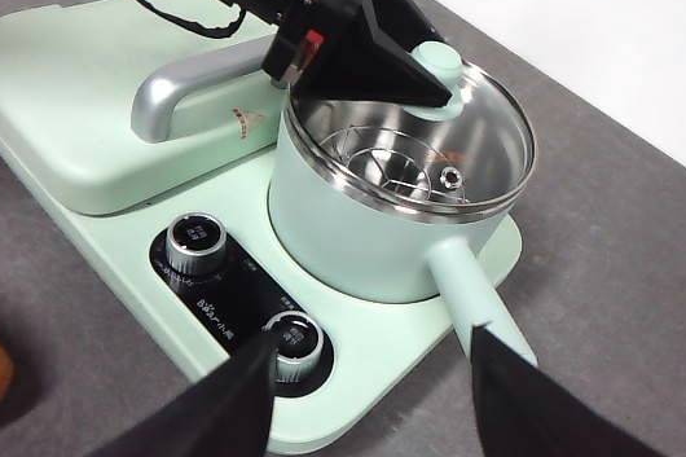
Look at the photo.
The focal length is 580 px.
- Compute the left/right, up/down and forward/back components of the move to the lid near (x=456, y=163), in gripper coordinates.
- 5.7 cm to the right; 4.4 cm down; 27.9 cm forward.
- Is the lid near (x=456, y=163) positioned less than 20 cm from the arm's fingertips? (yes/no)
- No.
